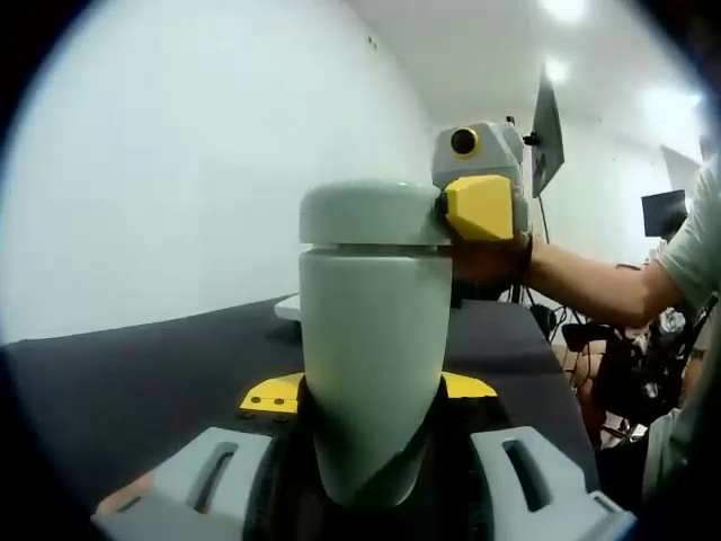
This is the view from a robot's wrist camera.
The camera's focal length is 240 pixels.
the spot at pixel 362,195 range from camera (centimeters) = 6.6
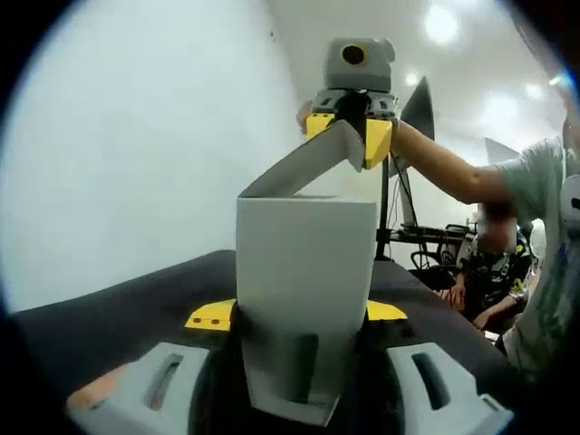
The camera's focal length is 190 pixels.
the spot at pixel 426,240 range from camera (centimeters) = 61.2
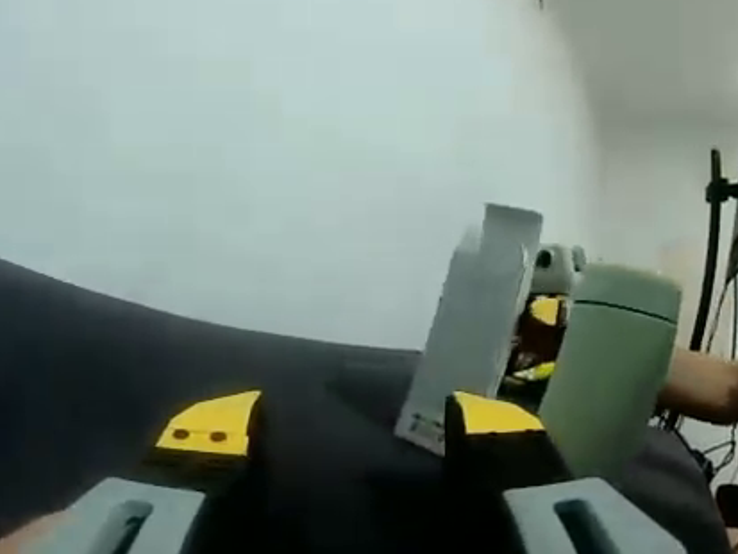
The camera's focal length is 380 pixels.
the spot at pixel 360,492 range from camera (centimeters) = 20.3
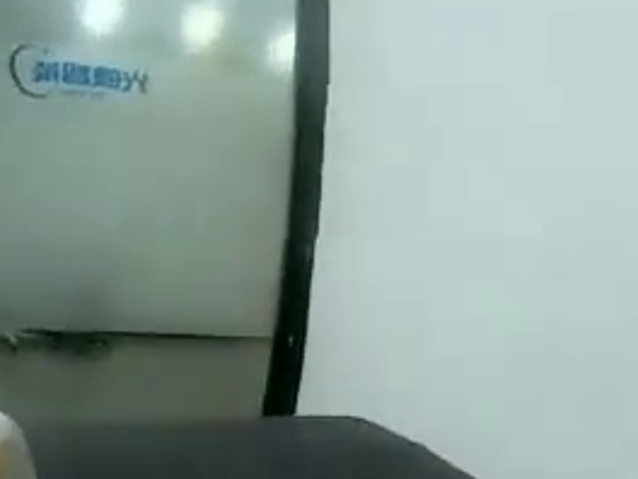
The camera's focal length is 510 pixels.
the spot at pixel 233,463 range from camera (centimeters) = 52.5
